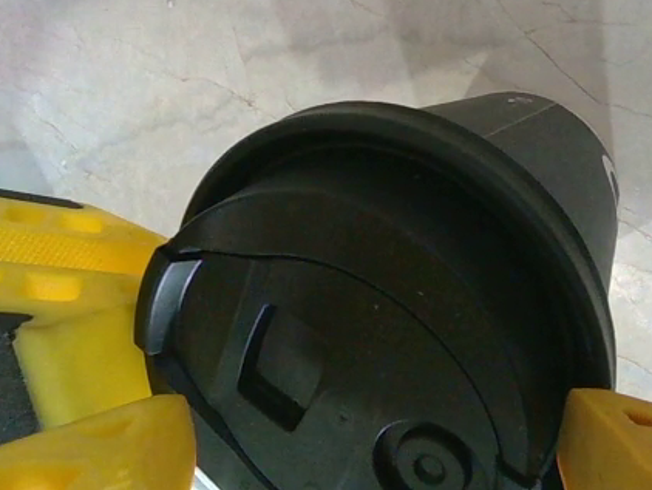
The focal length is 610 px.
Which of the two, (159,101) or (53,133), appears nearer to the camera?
(159,101)

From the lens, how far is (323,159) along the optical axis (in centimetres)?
10.0

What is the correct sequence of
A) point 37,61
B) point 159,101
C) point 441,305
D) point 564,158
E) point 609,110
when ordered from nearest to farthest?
point 441,305
point 564,158
point 609,110
point 159,101
point 37,61

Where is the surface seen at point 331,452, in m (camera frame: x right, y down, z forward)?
(0.001, 0.034, 0.103)

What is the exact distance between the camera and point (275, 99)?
0.783 feet

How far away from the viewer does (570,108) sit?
17.9cm

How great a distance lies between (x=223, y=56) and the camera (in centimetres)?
24.5

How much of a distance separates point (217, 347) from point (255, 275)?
18 millimetres

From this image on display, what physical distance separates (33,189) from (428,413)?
32.5 cm

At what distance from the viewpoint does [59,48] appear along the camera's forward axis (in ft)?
0.977

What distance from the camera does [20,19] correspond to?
0.306m

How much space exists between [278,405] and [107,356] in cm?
3.1

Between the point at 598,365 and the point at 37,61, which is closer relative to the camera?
the point at 598,365

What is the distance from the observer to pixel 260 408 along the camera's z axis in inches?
4.25

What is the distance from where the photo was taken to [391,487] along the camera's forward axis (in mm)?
101

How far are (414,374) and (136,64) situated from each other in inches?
9.09

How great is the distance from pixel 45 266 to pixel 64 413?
3.2cm

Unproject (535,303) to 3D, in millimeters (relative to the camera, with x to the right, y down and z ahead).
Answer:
(31, 9, 88)

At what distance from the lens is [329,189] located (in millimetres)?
89

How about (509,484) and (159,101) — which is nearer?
(509,484)

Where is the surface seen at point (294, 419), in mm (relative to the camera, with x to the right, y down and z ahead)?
(-5, 29, 106)

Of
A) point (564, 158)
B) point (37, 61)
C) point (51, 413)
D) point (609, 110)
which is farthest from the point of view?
point (37, 61)

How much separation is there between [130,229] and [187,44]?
0.432ft
